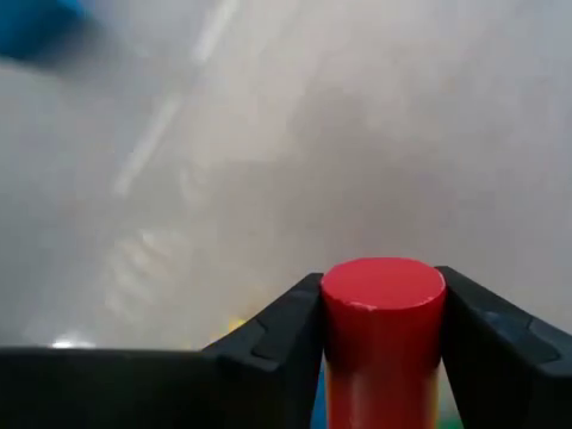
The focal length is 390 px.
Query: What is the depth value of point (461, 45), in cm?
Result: around 14.2 centimeters
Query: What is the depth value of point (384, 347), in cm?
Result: around 7.6 centimeters
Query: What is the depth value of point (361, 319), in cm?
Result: around 7.6 centimeters
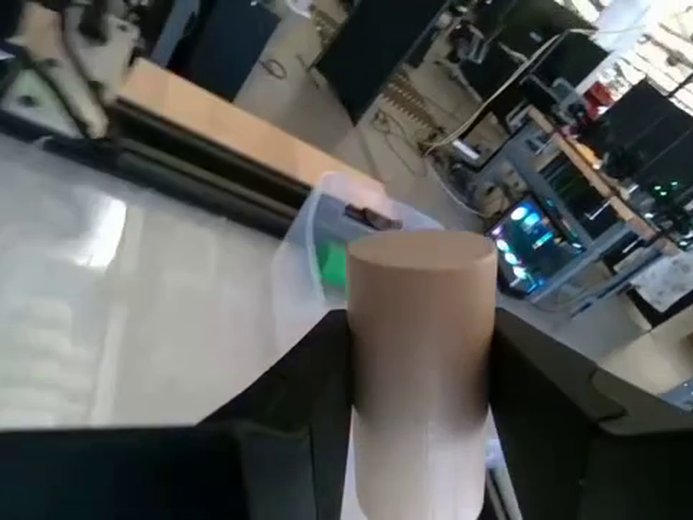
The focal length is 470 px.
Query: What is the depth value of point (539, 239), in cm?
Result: around 291.8 centimeters
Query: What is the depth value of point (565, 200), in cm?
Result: around 307.7 centimeters
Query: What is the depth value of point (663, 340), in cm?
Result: around 465.6 centimeters
